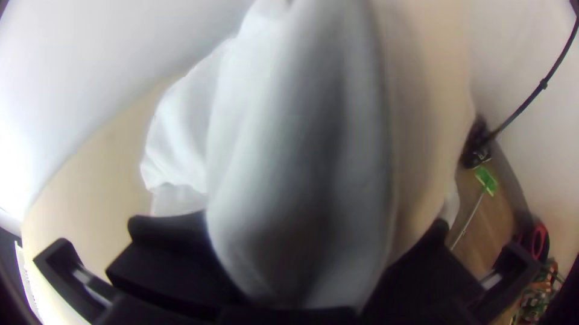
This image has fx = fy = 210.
distance camera the spot at (123, 195)
Answer in a sentence.
Answer:
The camera is 19.9 cm from the spot at (123, 195).
Work out how far the spot at (134, 116) is from the camera's viewpoint. Tell me briefly.
Answer:
25.7 cm.
Figure out the depth difference between the spot at (147, 90) and the closer spot at (128, 141)
Tell me briefly.
Answer:
Roughly 4.3 cm farther from the camera.
